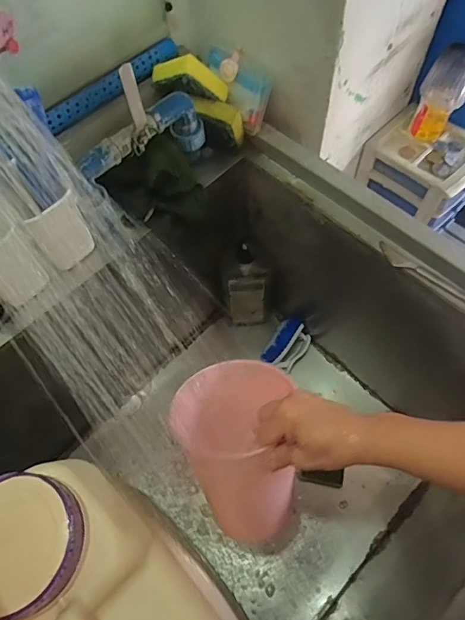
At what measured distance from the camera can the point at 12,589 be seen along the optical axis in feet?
1.242

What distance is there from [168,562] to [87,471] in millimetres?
128

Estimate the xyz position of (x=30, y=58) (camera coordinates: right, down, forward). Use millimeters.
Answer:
(-239, -298, 527)

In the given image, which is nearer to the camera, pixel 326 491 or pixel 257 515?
pixel 257 515

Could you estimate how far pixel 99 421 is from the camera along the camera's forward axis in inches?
32.89

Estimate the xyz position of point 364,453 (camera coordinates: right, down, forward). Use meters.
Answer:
(0.114, 0.123, 0.384)

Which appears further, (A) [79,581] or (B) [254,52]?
(B) [254,52]

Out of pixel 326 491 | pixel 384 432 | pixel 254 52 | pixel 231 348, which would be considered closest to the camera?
pixel 384 432

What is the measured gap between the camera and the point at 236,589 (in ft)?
2.425

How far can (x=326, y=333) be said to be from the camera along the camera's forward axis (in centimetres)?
91.5

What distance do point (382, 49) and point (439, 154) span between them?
0.726ft

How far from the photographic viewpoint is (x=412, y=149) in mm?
745

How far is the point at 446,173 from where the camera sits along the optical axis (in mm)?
708

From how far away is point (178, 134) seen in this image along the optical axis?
23.18 inches

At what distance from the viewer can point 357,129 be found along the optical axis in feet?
2.245

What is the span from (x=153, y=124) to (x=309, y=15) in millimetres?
211

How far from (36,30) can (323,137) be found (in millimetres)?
375

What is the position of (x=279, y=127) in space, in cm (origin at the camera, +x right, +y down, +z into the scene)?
(6.8, -26.6, 64.6)

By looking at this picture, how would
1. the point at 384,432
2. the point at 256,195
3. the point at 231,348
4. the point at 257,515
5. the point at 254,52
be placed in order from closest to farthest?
the point at 384,432
the point at 257,515
the point at 254,52
the point at 256,195
the point at 231,348

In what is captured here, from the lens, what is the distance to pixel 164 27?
2.041 ft

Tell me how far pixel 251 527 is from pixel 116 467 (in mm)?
386

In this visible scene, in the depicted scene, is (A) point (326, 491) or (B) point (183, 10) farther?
(A) point (326, 491)

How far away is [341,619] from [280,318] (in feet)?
1.796
